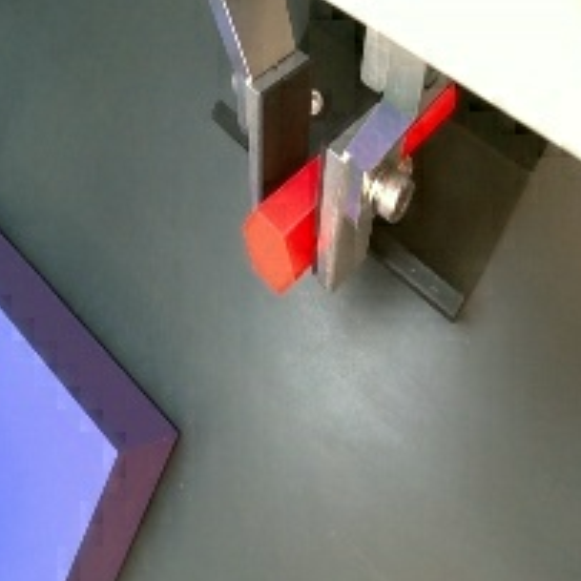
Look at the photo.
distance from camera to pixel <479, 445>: 199 millimeters
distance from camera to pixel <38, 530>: 211 millimeters
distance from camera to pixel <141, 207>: 267 millimeters
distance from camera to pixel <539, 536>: 189 millimeters
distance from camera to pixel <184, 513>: 245 millimeters
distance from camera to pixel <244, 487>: 234 millimeters
